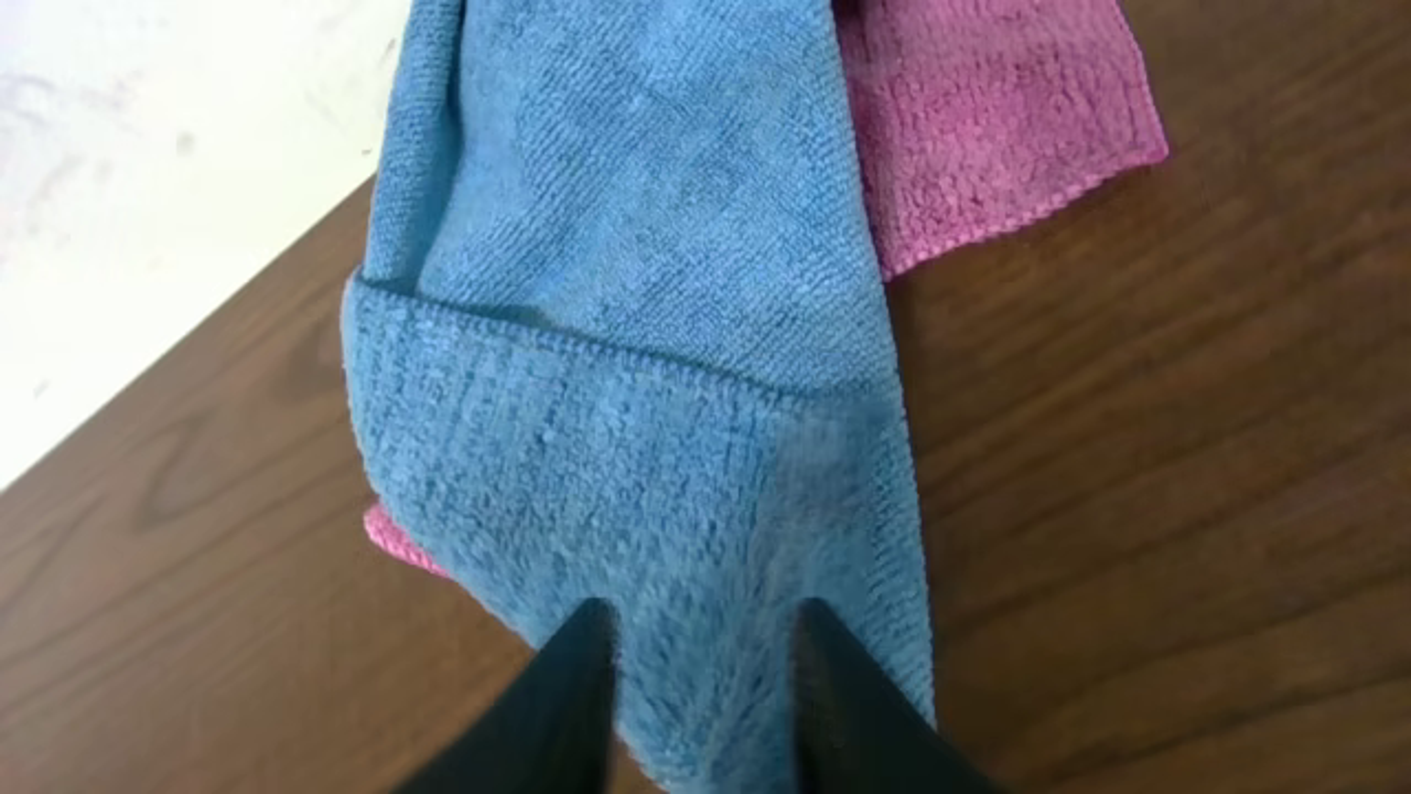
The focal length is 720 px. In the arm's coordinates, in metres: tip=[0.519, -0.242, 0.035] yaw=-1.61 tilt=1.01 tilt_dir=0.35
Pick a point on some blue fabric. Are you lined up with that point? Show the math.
Blue fabric: pixel (625, 389)
Going straight down, the gripper lands at: (763, 671)
Gap right in the image ≈ -0.026 m
Gap up in the image ≈ 0.053 m
Image right, in the arm's axes = (cos(yaw), sin(yaw)) = (cos(-1.61), sin(-1.61)) = (-0.039, -0.999)
Image up, in the arm's axes = (-sin(yaw), cos(yaw)) = (0.999, -0.039)
Move = gap right × image right + gap up × image up = -0.026 × (-0.039, -0.999) + 0.053 × (0.999, -0.039) = (0.054, 0.024) m
New position = tip + move = (0.519, -0.242) + (0.054, 0.024) = (0.573, -0.218) m
Distance to move = √(0.054² + 0.024²) = 0.059 m
Lined up (within 0.02 m)? 0.059 ≥ 0.02, so no
